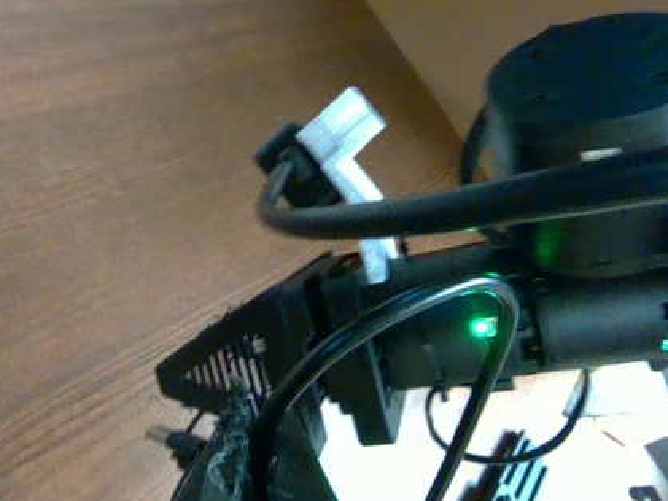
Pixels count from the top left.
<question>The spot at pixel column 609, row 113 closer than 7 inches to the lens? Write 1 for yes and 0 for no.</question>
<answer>1</answer>
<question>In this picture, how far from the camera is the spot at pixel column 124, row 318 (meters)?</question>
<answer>0.428 meters</answer>
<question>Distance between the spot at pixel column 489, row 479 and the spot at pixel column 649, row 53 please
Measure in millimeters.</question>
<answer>590 millimeters</answer>
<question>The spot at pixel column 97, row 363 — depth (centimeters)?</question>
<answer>39.9 centimeters</answer>
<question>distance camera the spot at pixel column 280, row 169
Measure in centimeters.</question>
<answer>20.1 centimeters</answer>
